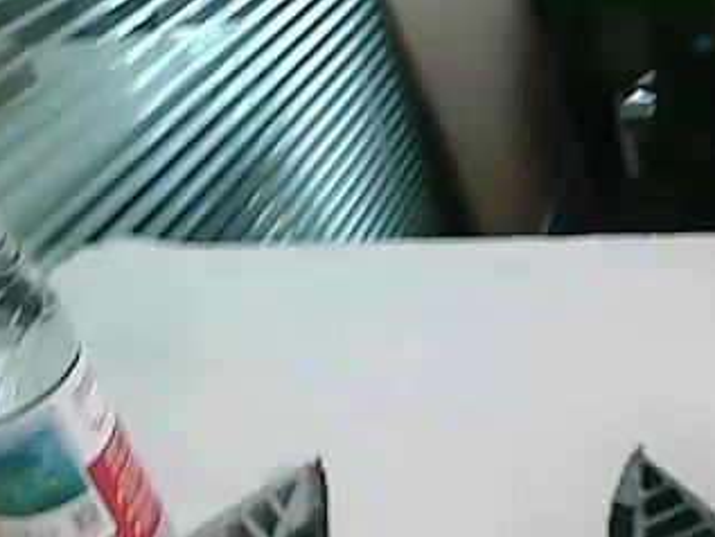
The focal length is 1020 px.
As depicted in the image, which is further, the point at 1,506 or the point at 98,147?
the point at 98,147

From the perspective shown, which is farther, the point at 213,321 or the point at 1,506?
the point at 213,321

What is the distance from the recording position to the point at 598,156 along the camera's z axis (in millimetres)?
1523

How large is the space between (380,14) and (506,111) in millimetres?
218

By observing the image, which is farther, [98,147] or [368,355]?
[98,147]

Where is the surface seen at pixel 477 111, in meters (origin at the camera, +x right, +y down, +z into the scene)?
(0.148, -0.193, 1.256)

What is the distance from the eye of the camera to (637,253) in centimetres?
52.1

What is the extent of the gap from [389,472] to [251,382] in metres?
0.109

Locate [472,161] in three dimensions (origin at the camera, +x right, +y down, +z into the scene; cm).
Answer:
(14.6, -13.6, 129.1)

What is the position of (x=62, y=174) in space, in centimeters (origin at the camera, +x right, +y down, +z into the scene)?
(-23.8, -7.5, 83.1)

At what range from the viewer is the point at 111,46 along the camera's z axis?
2.909ft

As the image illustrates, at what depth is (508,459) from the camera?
0.424 m

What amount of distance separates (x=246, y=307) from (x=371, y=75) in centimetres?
67.1

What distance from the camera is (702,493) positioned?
0.384 meters

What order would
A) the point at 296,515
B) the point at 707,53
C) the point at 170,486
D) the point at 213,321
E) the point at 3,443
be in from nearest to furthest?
the point at 296,515, the point at 3,443, the point at 170,486, the point at 213,321, the point at 707,53

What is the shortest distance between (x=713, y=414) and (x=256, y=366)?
228 millimetres

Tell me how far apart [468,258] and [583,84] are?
984 millimetres

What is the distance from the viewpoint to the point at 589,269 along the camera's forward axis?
0.522 metres

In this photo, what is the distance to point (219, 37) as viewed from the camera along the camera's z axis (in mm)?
995

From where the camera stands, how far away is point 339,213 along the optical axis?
1.139m

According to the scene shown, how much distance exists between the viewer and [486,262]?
1.815 feet

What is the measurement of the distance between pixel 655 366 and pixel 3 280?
0.273 meters

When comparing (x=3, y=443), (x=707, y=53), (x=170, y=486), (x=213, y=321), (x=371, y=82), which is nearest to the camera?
(x=3, y=443)
